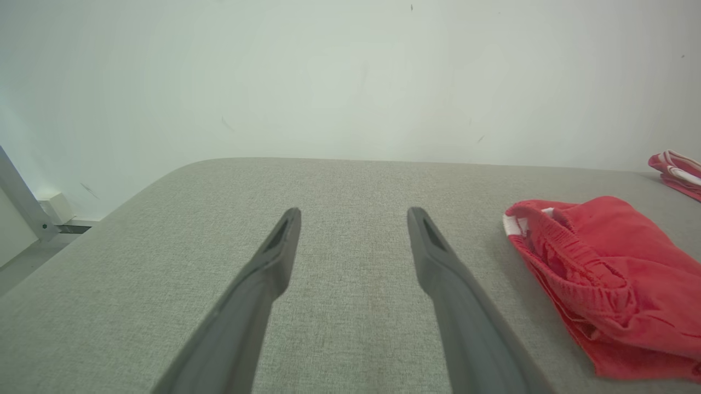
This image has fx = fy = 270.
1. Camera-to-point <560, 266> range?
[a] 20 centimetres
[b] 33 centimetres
[a] 20 centimetres
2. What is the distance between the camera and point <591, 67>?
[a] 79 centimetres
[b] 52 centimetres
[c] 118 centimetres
[b] 52 centimetres
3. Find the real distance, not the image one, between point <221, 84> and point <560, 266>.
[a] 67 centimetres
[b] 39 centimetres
[a] 67 centimetres
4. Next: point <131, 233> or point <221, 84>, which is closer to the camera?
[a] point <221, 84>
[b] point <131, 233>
[b] point <131, 233>
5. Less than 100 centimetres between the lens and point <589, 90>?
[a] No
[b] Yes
[b] Yes
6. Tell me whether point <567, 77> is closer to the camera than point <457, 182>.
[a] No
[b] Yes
[a] No
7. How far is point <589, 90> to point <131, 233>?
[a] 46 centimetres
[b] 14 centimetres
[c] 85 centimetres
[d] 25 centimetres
[c] 85 centimetres
